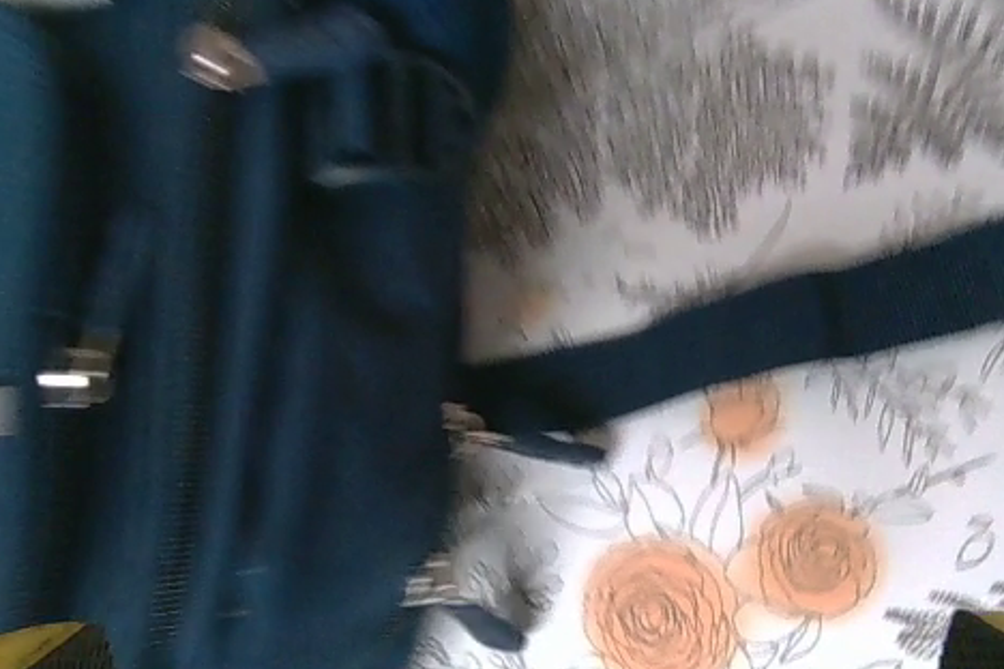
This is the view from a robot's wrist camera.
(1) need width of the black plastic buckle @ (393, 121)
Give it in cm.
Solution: 2.6
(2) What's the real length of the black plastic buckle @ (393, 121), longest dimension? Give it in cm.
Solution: 3.8
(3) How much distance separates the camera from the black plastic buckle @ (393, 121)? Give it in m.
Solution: 0.175
